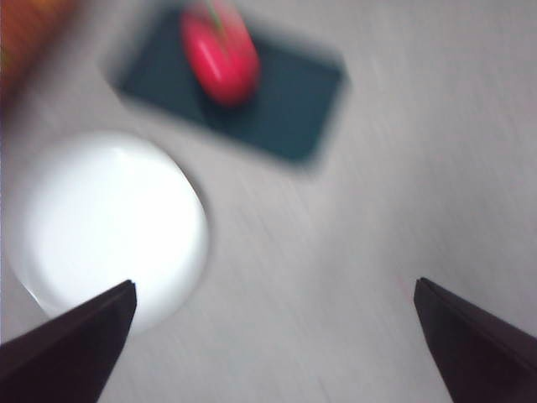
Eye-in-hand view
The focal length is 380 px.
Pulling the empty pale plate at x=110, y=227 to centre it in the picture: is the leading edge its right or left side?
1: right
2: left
1
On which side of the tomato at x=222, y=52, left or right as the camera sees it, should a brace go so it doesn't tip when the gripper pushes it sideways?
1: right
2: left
2
